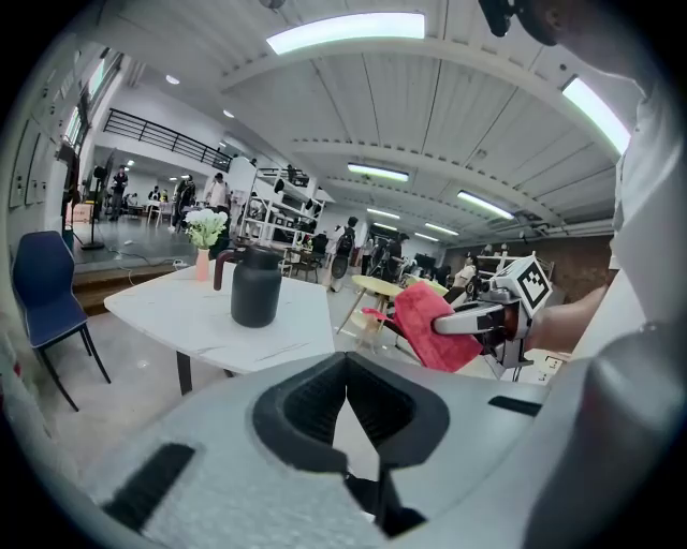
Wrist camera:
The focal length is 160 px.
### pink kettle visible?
No

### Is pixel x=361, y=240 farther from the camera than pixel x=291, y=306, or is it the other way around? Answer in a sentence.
It's pixel x=361, y=240.

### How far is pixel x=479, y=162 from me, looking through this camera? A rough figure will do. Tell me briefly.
1.8 m, roughly.

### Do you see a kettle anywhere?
Yes

